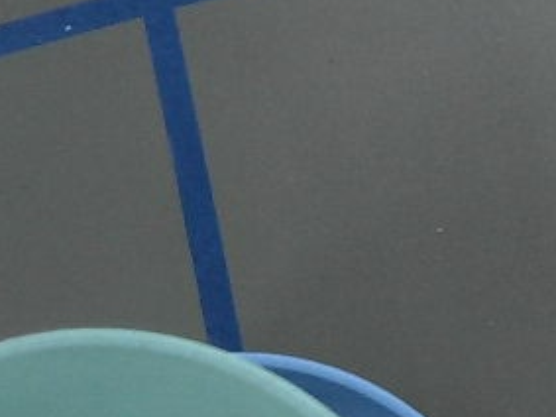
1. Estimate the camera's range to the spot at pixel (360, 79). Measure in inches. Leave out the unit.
10.5
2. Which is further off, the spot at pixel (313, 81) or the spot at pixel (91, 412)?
spot at pixel (313, 81)
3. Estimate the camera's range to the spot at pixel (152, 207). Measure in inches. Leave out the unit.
10.9
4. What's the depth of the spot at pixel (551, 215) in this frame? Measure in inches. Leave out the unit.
9.8
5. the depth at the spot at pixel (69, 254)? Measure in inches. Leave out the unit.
11.1
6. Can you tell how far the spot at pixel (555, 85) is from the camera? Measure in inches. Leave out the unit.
10.0
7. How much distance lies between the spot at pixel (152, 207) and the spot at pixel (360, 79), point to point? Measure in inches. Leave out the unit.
2.9
